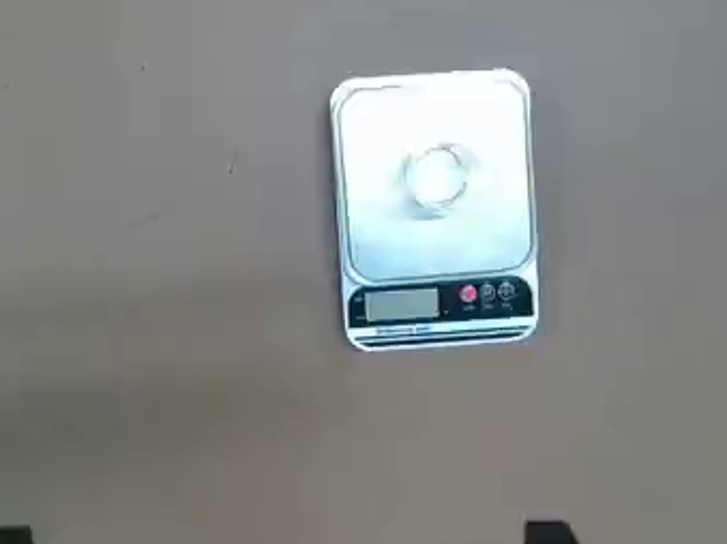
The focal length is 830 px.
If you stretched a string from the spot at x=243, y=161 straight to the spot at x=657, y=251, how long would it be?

0.328 m

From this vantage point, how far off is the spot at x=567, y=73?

0.630 m

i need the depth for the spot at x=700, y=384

0.671 m

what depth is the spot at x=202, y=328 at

0.640 m

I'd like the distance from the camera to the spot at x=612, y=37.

0.629 m

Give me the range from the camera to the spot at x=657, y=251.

0.654 m

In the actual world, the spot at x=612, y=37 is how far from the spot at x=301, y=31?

0.236 m

